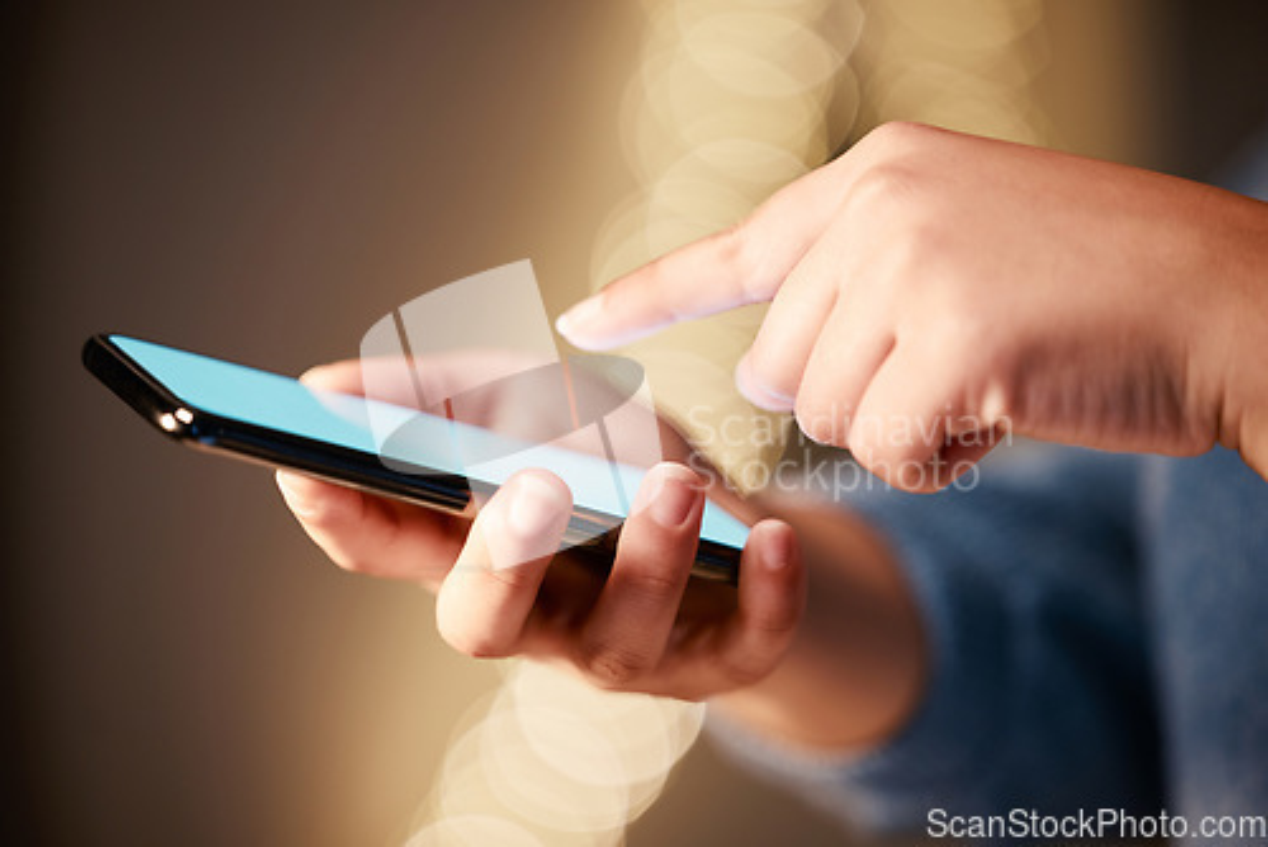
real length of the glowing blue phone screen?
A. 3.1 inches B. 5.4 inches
B
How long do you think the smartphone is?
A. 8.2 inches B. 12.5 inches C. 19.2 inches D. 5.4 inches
D
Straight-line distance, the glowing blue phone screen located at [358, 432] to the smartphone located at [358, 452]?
0.6 inches
